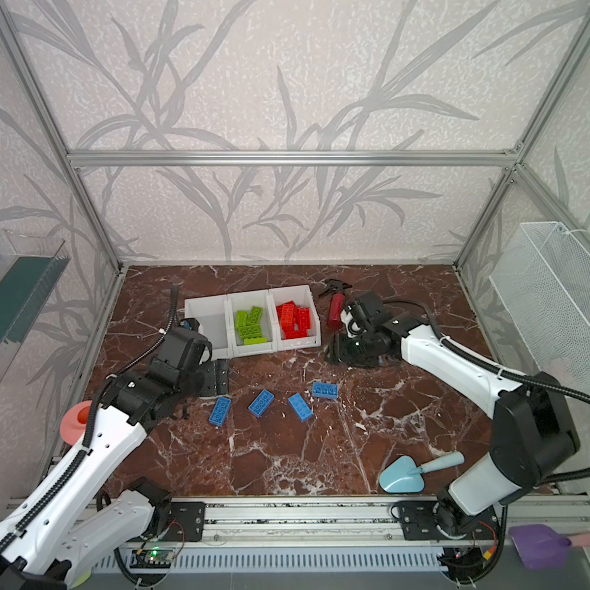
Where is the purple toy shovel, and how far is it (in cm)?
(538, 547), 71.4 cm
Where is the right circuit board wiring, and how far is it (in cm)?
(465, 565), 73.3 cm
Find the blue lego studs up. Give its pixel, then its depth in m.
(302, 409), 0.893 m
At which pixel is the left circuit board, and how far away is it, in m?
(137, 557), 0.709 m
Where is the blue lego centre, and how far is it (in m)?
(260, 404), 0.896 m
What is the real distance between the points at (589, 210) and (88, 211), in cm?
125.9
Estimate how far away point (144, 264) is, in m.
1.246
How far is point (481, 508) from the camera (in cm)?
61.4
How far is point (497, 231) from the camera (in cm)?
109.5
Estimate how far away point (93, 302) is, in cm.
114.8
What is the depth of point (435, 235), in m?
1.199
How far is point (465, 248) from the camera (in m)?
1.208
